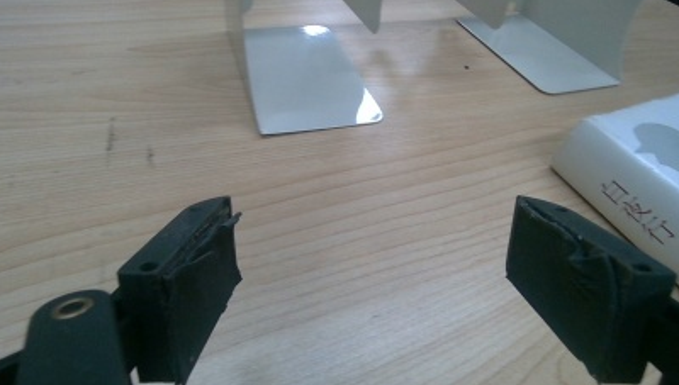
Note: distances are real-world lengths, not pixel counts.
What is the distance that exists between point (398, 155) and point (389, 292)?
9.2 cm

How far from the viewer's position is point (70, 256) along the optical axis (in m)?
0.156

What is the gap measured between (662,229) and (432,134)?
0.420 feet

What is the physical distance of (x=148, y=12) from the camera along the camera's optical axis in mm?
303

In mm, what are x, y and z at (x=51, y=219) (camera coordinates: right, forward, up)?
(-133, 166, -13)

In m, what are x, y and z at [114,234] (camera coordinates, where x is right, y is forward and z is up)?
(-0.103, 0.165, -0.019)

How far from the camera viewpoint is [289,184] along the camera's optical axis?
19.9 cm

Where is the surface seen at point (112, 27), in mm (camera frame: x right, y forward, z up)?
(-175, 280, 127)

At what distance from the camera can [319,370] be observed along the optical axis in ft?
0.457

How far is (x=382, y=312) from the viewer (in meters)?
0.158

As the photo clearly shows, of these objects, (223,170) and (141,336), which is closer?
(141,336)

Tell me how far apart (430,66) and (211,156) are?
0.192 m

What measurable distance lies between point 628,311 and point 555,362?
112 millimetres

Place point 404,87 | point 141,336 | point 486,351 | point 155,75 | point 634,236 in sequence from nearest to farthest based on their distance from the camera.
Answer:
point 141,336
point 486,351
point 634,236
point 155,75
point 404,87

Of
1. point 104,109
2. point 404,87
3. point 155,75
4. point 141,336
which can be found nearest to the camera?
point 141,336

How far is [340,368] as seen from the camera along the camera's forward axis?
0.141 meters

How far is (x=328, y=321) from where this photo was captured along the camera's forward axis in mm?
152

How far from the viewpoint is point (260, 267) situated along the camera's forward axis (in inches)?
6.48

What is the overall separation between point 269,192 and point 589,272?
151 mm

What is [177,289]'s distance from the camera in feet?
0.212

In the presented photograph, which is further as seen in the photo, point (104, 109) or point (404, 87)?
point (404, 87)

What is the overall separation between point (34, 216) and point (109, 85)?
106 mm

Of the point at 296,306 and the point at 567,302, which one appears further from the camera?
the point at 296,306
